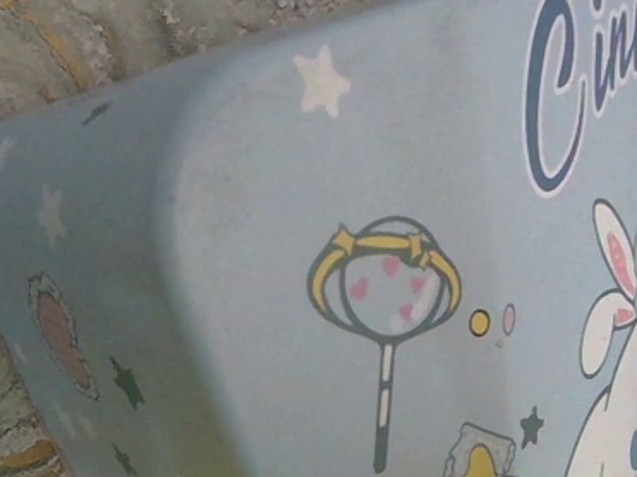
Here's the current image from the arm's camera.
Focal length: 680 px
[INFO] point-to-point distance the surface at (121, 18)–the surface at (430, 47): 78 mm
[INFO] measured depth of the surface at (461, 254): 72 mm
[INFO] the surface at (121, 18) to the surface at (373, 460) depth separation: 59 mm
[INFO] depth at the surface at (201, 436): 61 mm
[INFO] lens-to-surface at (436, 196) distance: 69 mm
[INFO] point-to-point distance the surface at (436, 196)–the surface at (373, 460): 28 mm
